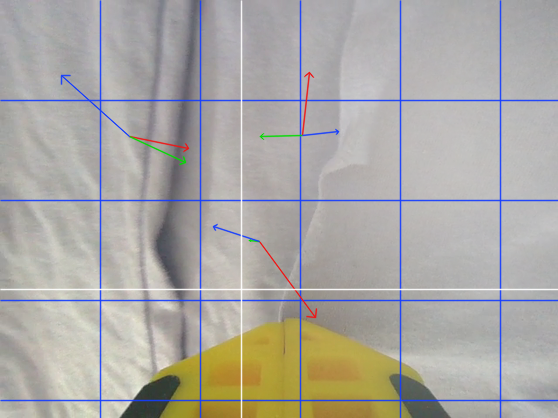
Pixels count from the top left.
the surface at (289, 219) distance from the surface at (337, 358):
4.3 centimetres.
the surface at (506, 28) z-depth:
7.3 centimetres.
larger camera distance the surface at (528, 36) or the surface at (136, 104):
The surface at (136, 104).
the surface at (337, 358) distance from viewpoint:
7.1 centimetres.
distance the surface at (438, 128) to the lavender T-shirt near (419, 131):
0.4 centimetres.
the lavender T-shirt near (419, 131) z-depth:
8.5 centimetres.
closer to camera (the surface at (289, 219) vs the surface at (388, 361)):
The surface at (388, 361).
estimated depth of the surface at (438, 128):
8.3 centimetres.
